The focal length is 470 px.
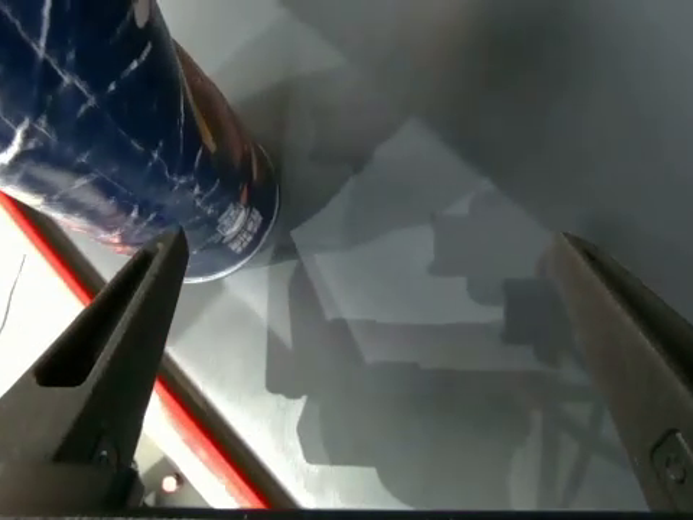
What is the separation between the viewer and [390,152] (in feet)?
0.70

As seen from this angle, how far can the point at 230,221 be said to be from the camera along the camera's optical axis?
6.31 inches

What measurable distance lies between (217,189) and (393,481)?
124 millimetres

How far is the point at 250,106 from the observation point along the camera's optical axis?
219 mm

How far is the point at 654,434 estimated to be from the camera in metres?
0.08

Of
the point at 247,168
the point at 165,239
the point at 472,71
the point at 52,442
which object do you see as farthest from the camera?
the point at 472,71

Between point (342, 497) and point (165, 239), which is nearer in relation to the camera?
point (165, 239)

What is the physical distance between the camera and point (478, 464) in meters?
0.18

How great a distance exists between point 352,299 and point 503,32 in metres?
0.15

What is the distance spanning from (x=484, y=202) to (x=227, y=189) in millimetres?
112

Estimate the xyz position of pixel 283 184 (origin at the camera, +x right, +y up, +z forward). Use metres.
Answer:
(-0.028, 0.034, 0.210)

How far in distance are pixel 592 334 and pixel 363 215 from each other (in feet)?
0.38

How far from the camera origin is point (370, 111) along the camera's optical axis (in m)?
0.22

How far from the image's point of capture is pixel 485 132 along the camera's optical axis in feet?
0.70

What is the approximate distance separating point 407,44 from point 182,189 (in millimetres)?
146

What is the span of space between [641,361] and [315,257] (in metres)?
0.13

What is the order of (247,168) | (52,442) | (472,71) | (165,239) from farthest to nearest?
1. (472,71)
2. (247,168)
3. (165,239)
4. (52,442)

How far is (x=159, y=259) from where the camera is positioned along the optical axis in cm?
10.5

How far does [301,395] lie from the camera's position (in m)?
0.19

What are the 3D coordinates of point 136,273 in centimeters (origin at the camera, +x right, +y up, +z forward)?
(-4.6, -0.3, 10.2)

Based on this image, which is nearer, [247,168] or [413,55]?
[247,168]

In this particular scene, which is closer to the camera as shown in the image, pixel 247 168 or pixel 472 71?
pixel 247 168

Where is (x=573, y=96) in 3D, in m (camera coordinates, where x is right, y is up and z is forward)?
(0.103, 0.074, 0.214)
